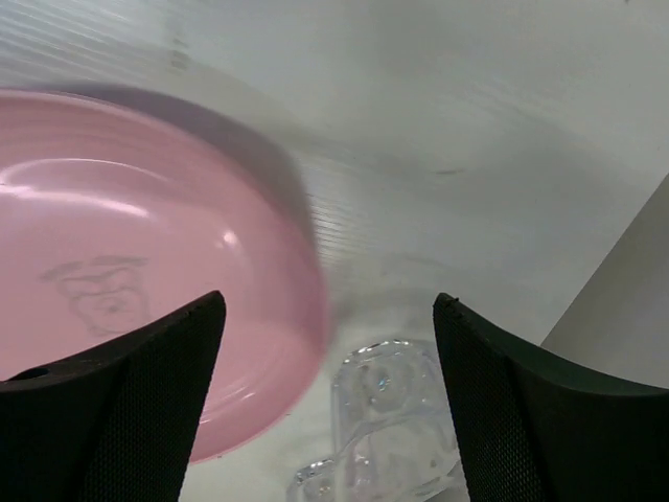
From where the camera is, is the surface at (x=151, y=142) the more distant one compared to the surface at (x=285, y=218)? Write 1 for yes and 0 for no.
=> 0
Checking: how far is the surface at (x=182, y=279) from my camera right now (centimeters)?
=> approximately 19.0 centimetres
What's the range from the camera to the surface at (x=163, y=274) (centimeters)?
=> approximately 18.7 centimetres
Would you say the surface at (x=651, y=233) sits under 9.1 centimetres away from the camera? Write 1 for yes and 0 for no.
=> 0
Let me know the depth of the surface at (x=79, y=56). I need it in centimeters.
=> approximately 13.9 centimetres
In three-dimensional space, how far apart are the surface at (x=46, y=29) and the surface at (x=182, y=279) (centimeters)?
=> approximately 10.6 centimetres
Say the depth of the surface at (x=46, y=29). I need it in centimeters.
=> approximately 13.3 centimetres
